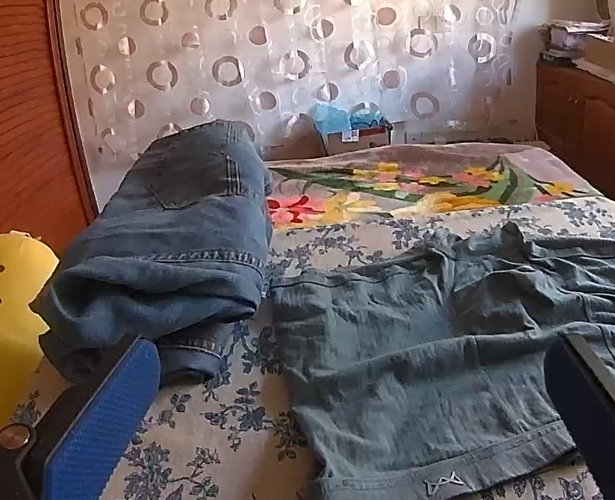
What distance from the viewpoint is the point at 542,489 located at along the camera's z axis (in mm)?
231

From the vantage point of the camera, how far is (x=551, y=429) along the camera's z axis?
263 mm

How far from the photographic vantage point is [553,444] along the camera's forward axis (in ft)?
0.827

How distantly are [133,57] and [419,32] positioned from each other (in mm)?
1413

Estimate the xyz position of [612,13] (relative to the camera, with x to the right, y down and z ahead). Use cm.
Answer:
(148.2, -114.6, 169.1)

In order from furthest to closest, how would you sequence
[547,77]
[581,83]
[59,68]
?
1. [547,77]
2. [581,83]
3. [59,68]

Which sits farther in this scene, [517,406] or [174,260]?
[174,260]

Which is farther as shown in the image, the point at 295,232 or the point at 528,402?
the point at 295,232

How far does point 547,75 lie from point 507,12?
0.385 m

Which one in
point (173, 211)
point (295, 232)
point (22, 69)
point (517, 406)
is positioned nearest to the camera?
point (517, 406)

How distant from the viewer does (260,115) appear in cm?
219.8

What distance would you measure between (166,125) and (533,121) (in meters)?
1.937

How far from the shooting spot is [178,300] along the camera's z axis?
31.6 centimetres

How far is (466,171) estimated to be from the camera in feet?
4.608

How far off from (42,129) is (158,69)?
1124mm

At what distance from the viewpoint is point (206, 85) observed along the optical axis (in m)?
2.115

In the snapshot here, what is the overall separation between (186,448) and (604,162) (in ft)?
6.673

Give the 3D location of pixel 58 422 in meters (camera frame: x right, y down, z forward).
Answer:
(-0.047, 0.033, 0.074)

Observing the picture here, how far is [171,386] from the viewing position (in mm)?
352

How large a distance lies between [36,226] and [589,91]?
2.162 metres

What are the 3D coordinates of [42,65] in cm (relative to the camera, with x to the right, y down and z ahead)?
(-75.2, -49.1, 106.8)

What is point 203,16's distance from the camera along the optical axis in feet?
6.419

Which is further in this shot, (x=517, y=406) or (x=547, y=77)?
(x=547, y=77)
